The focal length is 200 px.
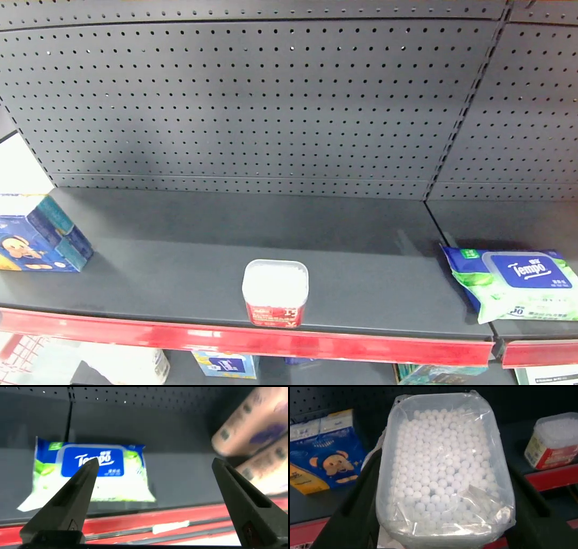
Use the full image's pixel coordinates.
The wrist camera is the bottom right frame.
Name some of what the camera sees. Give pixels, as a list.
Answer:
- clear tub (441, 473)

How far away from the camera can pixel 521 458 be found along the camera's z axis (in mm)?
433

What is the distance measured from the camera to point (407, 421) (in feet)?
0.41

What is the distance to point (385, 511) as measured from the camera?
0.299 ft

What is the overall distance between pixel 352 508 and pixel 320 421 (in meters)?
0.28

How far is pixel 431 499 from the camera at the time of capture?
97mm

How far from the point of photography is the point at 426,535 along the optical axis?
86 mm

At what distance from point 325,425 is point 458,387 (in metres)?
0.38

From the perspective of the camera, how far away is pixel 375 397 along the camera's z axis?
1.623ft

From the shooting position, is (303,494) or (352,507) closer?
(352,507)

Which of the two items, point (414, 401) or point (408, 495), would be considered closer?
point (408, 495)

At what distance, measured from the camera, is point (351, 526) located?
0.08m

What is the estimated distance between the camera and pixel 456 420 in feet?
0.41

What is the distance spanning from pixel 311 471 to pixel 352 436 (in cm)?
11.1

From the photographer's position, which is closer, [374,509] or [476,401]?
[374,509]

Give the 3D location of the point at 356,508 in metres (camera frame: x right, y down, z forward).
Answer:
(-0.036, 0.019, 0.089)

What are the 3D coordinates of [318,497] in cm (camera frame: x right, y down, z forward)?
(-23.4, 5.9, 38.5)

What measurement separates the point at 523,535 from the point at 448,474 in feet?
0.14
